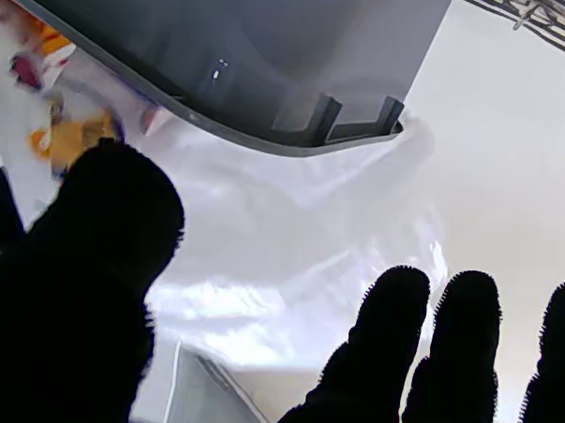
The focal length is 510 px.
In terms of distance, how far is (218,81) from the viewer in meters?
0.204

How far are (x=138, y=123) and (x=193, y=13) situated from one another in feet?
0.181

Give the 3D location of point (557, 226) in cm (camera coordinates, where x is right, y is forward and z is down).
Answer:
(28.6, 49.5, 1.7)

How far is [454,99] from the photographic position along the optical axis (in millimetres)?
538

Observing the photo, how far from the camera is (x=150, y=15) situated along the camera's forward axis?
0.679 feet

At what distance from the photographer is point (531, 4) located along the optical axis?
19.54 inches

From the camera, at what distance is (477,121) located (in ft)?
1.729

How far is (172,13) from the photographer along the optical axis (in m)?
0.202

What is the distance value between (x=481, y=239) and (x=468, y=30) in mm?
230

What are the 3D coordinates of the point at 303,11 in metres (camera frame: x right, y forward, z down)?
(0.008, 0.196, -0.077)

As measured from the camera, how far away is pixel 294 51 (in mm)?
203

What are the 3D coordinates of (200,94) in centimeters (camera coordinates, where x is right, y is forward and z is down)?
(-3.1, 20.7, -4.6)

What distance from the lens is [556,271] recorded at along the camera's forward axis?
502mm

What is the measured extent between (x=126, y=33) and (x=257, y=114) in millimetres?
61

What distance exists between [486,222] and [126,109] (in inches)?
16.57

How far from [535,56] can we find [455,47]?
85 millimetres

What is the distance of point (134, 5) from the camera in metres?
0.210
